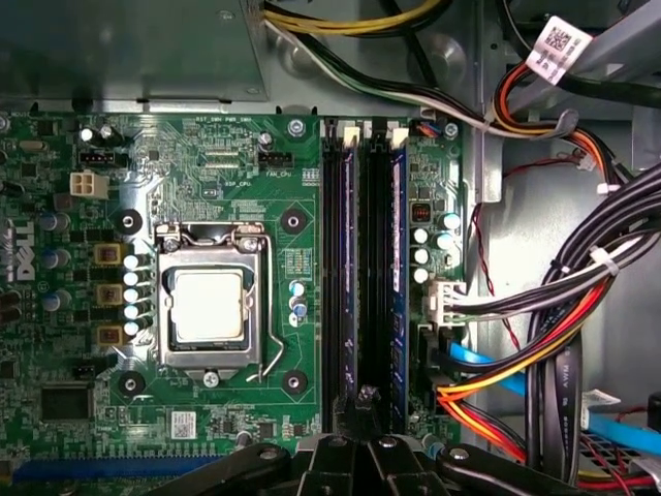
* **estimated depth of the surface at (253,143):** 7 inches
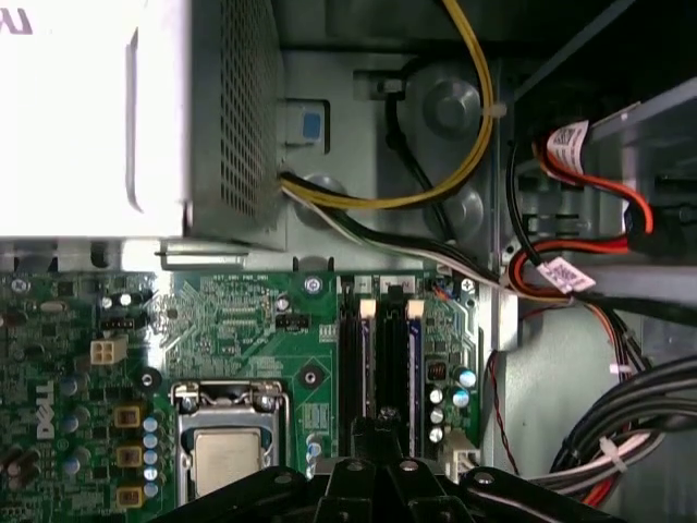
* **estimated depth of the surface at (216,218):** 3 inches
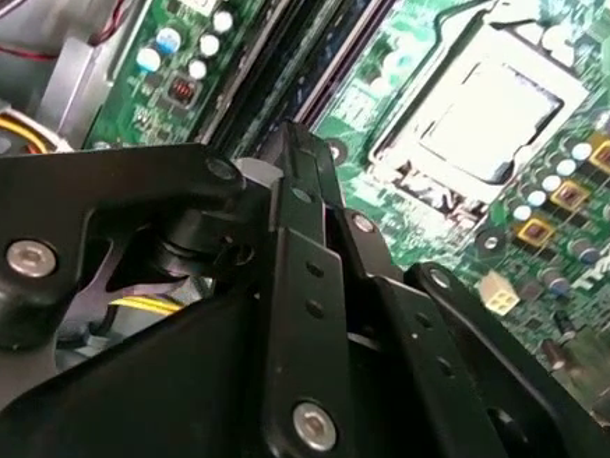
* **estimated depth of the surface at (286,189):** 5 inches
